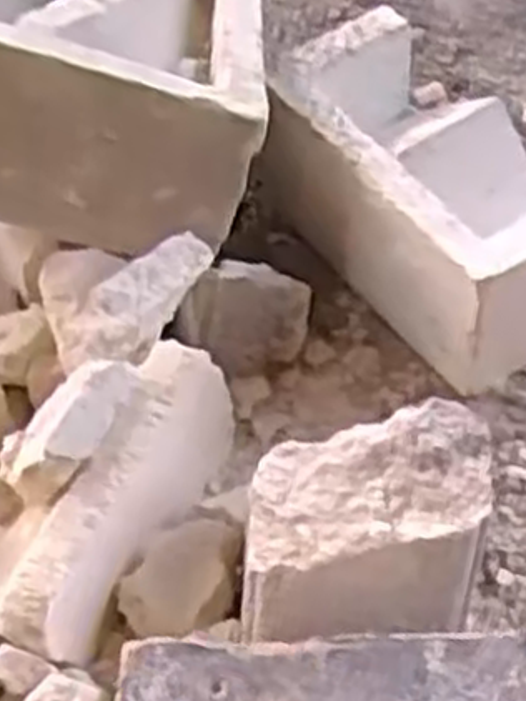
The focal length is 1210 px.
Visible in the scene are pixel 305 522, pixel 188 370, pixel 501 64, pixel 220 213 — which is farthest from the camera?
pixel 501 64

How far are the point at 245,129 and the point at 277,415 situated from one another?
157 mm

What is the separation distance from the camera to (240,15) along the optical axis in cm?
69.6

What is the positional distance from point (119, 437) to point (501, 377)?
0.779 ft

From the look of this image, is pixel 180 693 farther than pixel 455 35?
No

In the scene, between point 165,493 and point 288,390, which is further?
point 288,390

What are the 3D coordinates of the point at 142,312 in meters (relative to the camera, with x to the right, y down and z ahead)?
(-0.059, -0.018, 0.612)

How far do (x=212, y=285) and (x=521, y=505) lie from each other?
20.0 cm

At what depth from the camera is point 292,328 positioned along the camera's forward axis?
2.200 ft

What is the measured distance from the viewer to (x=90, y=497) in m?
0.56

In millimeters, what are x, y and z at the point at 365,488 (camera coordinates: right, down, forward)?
(46, 62, 540)

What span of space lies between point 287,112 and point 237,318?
120 mm

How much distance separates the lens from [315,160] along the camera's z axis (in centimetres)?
68.4

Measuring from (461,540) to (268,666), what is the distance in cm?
10.3

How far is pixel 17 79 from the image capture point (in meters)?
0.60

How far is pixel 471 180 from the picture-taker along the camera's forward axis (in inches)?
26.23

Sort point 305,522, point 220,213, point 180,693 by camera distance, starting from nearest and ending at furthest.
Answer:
point 180,693 < point 305,522 < point 220,213

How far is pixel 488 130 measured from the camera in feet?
2.24

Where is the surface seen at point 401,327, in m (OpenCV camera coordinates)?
(0.080, -0.013, 0.698)

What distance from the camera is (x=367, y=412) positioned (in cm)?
68.2

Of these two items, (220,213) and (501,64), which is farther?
(501,64)

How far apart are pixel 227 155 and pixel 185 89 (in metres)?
0.04

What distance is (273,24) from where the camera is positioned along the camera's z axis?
862 millimetres
